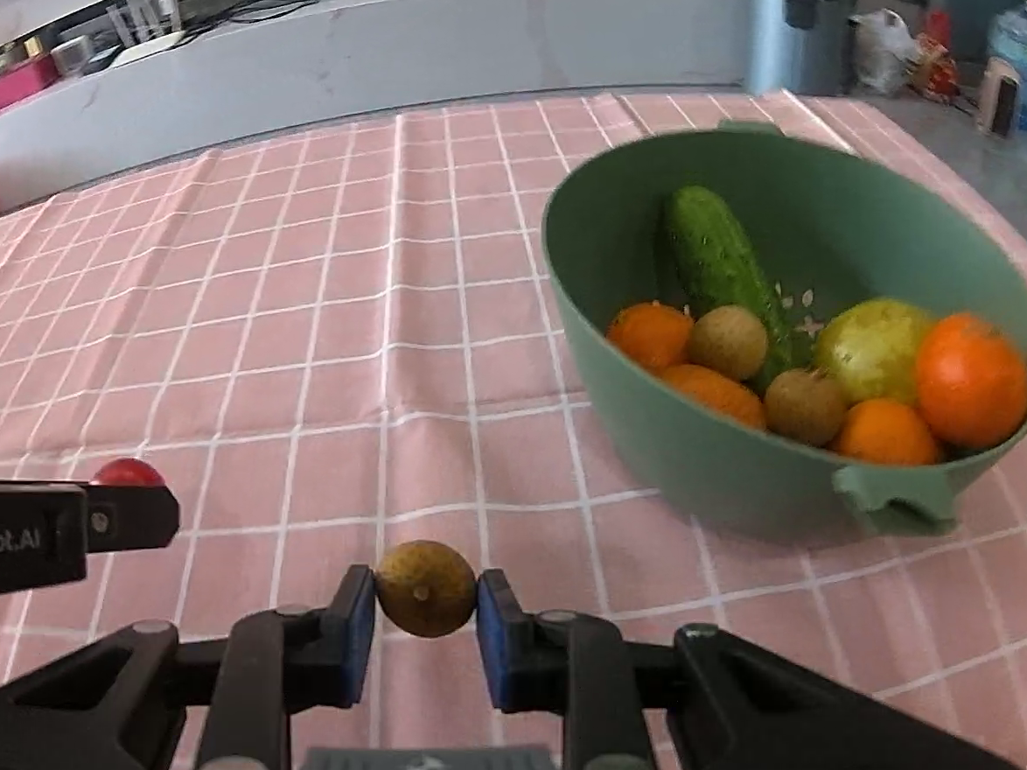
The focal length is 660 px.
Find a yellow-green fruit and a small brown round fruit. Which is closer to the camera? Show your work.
Yellow-green fruit: at (868, 350), depth ≈ 18.4 cm
Small brown round fruit: at (426, 583), depth ≈ 13.2 cm
Comparison: 13.2 < 18.4
Closer to the camera: small brown round fruit
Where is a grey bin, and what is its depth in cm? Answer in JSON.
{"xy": [799, 10], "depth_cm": 99.5}
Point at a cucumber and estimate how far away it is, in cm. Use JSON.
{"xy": [717, 267], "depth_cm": 22.6}
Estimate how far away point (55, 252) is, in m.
0.445
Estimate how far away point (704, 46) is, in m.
1.359
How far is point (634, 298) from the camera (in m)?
0.273
